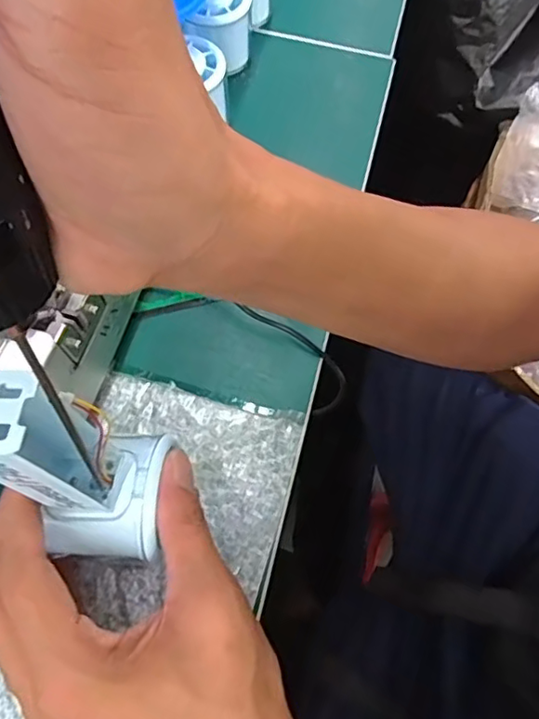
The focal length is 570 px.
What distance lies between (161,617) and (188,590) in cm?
1.3

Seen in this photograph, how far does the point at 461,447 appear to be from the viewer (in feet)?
1.743

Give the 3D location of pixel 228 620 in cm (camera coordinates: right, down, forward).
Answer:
(-1.5, 10.2, 24.4)

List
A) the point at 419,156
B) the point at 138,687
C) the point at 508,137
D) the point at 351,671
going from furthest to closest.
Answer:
the point at 419,156, the point at 508,137, the point at 351,671, the point at 138,687

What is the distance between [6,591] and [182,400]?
0.129 m

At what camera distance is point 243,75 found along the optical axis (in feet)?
1.419

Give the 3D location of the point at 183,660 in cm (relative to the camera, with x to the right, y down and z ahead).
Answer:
(-3.1, 11.3, 23.9)

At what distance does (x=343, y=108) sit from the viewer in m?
0.446

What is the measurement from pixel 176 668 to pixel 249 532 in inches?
3.27

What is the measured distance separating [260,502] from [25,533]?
0.117 metres

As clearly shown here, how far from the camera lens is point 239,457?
1.073 ft

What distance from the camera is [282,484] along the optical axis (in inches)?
12.66

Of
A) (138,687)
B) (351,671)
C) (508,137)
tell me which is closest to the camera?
(138,687)

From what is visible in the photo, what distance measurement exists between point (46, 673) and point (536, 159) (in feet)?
2.301

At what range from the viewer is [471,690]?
0.412 m

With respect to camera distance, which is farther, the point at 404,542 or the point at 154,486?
the point at 404,542

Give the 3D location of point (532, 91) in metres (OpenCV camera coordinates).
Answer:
(0.335, -0.340, 0.654)

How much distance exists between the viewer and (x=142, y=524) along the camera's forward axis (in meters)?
0.266

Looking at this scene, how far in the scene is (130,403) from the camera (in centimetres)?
33.9

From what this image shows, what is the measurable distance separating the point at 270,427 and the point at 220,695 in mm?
132

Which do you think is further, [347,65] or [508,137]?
[508,137]

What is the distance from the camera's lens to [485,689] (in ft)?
1.324

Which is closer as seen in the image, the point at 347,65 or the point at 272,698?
the point at 272,698
